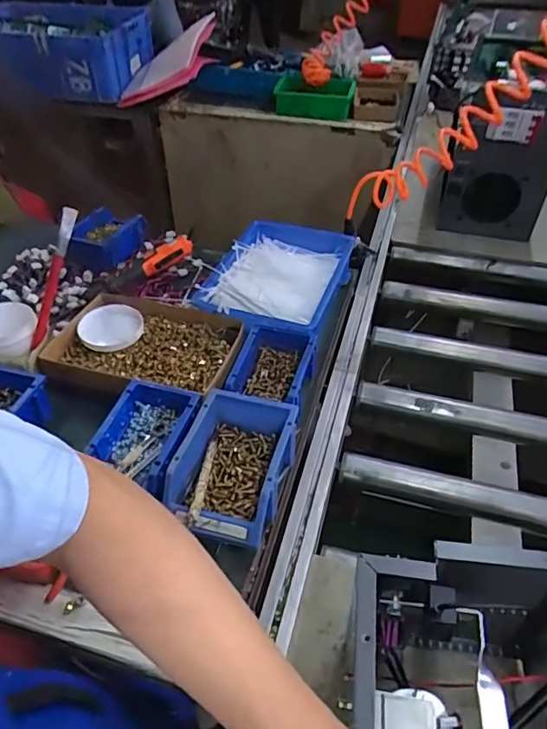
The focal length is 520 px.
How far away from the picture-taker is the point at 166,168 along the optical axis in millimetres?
1976

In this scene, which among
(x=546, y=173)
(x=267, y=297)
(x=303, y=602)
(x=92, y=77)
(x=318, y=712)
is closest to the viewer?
(x=318, y=712)

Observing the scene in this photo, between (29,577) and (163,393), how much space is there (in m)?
0.265

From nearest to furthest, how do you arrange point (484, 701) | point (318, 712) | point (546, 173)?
1. point (318, 712)
2. point (484, 701)
3. point (546, 173)

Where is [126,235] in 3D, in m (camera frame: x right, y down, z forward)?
(-0.304, -0.268, 1.086)

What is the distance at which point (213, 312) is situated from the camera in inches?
32.74

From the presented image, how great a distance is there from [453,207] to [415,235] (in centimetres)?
13.7

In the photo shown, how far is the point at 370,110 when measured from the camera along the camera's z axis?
5.403 ft

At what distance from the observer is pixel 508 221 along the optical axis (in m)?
1.068

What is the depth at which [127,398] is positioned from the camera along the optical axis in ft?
2.350

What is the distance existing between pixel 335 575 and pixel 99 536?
388 mm

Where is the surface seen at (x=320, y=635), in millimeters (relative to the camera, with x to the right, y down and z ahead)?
(51, 291, 563)

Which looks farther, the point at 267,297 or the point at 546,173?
the point at 546,173

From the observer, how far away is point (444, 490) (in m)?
0.723

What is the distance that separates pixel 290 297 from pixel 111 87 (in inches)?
50.14

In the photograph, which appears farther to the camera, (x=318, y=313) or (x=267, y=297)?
(x=267, y=297)

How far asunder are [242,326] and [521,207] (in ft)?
2.086

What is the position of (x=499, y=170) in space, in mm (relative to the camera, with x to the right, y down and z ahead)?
(462, -396, 1068)

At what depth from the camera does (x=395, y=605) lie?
435mm

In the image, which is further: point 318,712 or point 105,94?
point 105,94

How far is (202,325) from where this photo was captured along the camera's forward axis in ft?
2.734

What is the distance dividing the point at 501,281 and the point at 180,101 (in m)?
1.193

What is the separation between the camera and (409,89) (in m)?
1.791
